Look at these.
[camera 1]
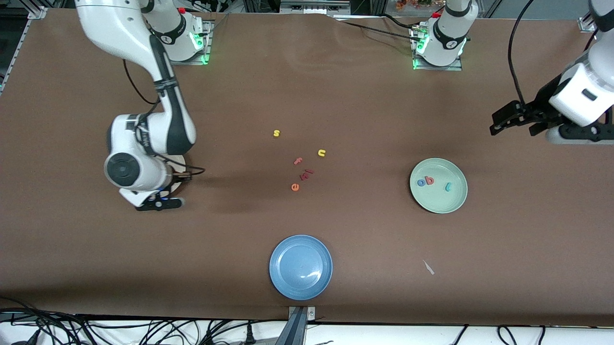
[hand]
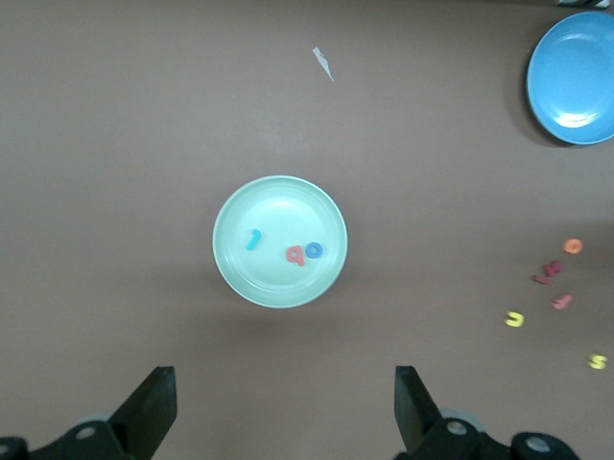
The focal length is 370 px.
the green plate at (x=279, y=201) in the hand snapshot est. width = 20 cm.
